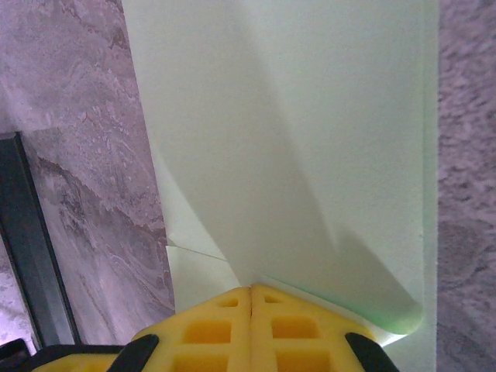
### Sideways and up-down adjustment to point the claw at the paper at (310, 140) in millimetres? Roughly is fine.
12 mm right, then 53 mm up

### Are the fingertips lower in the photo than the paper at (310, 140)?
yes

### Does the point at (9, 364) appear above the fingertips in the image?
no

